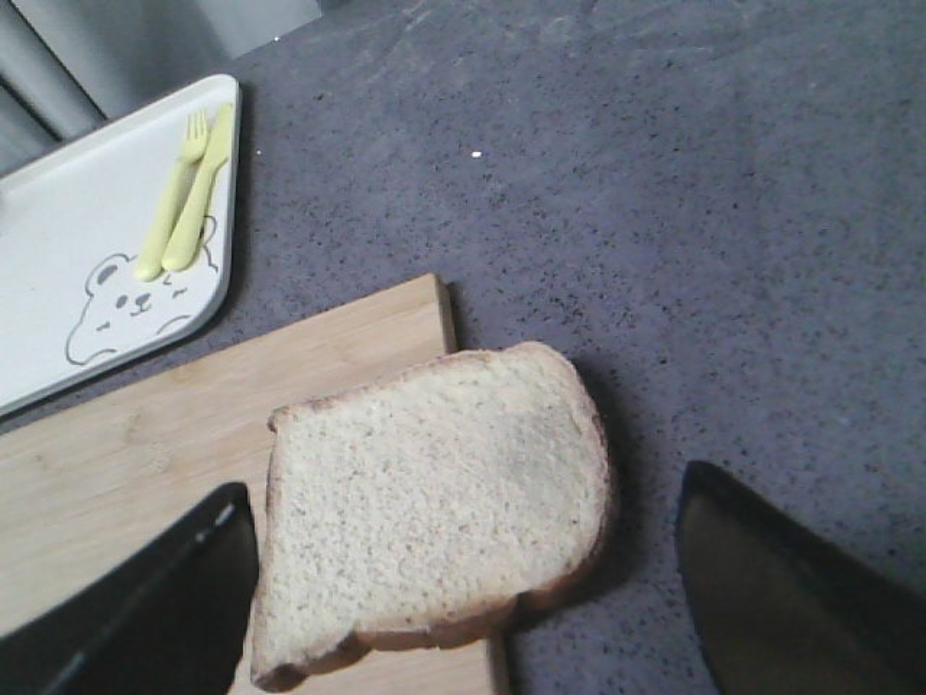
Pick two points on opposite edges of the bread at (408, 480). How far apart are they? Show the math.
True span ≈ 10.6 cm
Endpoints: (383, 381), (450, 646)
Apparent span = sqrt((450 - 383)^2 + (646 - 381)^2) = 273 px
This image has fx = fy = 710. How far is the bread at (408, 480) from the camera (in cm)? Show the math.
Distance = focal length * true span / apparent span = 710 * 10.6 / 273 = 27.6 cm
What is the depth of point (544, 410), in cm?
26.3
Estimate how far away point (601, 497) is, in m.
0.236
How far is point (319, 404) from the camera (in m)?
0.306
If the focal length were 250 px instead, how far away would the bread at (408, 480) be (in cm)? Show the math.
Distance = focal length * true span / apparent span = 250 * 10.6 / 273 = 9.7 cm
